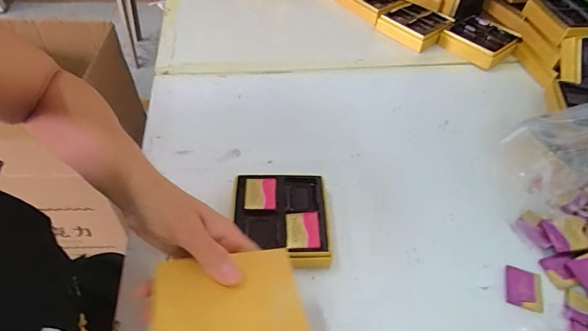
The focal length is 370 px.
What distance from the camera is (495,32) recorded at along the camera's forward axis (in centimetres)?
66.7

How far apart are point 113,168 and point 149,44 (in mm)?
1913

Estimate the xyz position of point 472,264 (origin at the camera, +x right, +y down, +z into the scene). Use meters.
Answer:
(0.182, 0.101, 0.380)

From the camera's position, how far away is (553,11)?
595 mm

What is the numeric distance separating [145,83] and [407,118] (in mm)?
1747

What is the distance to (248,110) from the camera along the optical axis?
526mm

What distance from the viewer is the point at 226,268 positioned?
0.869 feet

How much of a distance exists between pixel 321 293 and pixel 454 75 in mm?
438

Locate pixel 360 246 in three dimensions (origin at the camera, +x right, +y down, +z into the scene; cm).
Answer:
(6.8, 8.4, 38.6)

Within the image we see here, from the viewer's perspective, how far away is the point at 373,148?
479 mm

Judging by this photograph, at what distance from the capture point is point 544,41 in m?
0.596

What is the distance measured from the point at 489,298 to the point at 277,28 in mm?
628

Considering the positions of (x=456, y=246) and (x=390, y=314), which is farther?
(x=456, y=246)

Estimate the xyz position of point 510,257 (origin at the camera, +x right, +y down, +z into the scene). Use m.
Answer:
(0.223, 0.096, 0.386)

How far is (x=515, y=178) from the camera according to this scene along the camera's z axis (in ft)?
1.448

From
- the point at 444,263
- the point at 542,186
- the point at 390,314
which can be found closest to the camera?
the point at 390,314

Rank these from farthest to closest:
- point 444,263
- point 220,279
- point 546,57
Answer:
point 546,57 > point 444,263 > point 220,279

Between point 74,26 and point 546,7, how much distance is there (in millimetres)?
1024

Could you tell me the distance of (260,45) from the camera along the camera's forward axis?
2.617ft

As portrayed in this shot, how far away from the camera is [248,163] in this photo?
45.5cm

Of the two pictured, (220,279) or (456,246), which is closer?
(220,279)

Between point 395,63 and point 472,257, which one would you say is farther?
point 395,63

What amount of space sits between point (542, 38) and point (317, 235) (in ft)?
1.719
